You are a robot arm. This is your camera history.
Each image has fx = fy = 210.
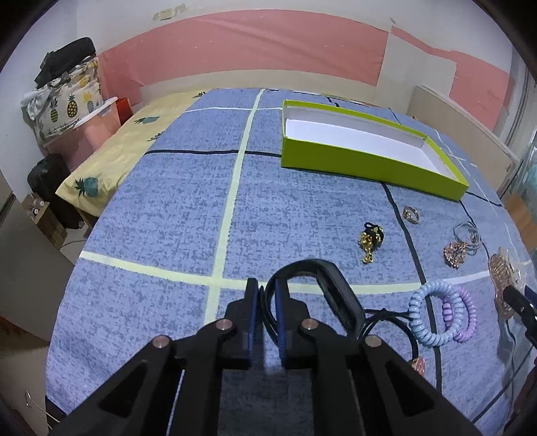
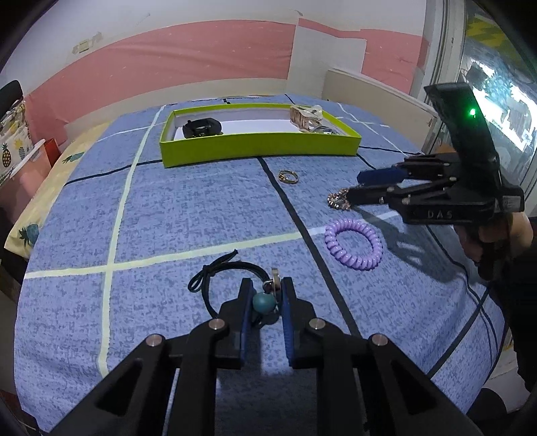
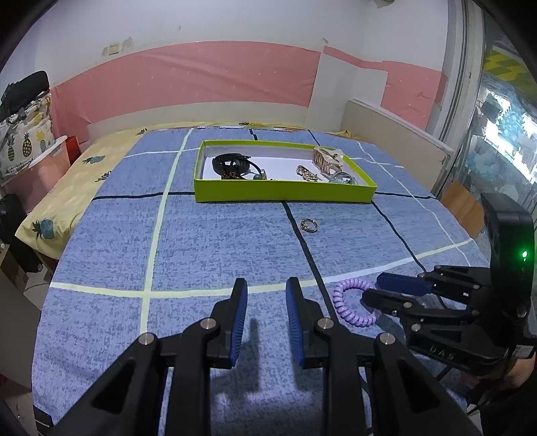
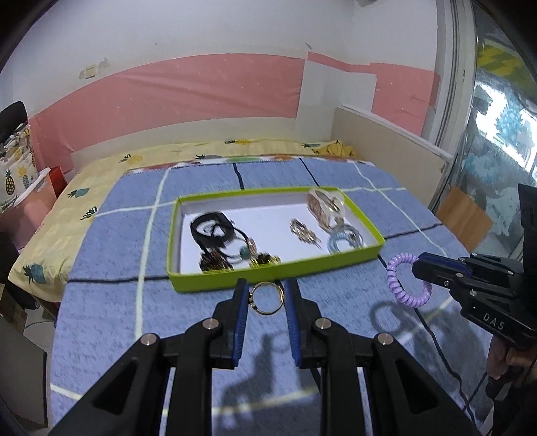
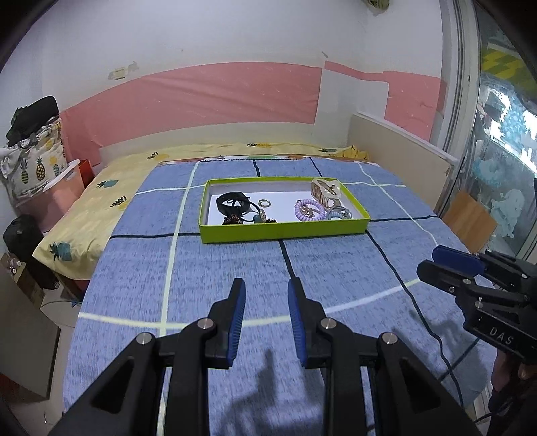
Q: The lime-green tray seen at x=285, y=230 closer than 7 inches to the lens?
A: Nope
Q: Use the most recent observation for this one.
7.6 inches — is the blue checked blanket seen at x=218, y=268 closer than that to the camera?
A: Nope
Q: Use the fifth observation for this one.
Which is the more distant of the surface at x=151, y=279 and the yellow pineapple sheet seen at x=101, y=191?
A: The yellow pineapple sheet seen at x=101, y=191
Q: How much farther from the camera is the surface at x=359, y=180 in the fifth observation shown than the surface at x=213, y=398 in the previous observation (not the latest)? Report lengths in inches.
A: 15.2 inches
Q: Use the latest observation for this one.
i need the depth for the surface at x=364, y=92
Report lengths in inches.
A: 45.8 inches
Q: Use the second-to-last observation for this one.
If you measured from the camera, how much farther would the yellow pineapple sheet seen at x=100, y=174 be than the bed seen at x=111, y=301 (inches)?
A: 30.1 inches
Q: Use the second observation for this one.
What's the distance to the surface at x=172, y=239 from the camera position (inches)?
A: 6.0 inches
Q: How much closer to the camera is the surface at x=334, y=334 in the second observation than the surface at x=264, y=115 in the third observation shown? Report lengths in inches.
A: 50.0 inches
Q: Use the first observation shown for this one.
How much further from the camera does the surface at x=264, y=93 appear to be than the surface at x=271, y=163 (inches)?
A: 6.7 inches
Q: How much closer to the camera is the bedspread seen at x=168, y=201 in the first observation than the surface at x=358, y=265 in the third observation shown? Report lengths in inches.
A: 1.6 inches
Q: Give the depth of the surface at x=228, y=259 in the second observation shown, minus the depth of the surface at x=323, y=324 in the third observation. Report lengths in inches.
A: 2.7 inches
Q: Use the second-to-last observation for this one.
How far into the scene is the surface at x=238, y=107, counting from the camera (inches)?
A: 46.5 inches
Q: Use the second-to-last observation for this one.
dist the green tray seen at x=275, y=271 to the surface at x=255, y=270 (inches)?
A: 0.9 inches
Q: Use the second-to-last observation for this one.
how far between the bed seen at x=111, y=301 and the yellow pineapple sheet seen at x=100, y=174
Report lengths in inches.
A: 48.1 inches
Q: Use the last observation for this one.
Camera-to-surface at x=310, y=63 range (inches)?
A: 42.5 inches
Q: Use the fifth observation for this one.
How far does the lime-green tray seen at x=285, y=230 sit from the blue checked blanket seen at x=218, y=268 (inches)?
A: 4.4 inches
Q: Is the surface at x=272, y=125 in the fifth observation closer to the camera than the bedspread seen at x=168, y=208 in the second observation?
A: Nope
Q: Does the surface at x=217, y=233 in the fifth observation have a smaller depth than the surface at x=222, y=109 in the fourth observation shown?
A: Yep
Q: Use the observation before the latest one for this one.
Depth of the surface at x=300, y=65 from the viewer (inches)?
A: 41.2 inches
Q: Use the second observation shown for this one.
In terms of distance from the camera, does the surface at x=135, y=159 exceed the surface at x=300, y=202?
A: Yep
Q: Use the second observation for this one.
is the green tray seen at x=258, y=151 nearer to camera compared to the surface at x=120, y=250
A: Nope
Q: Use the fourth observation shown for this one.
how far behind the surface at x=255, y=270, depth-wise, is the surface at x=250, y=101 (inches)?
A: 37.7 inches
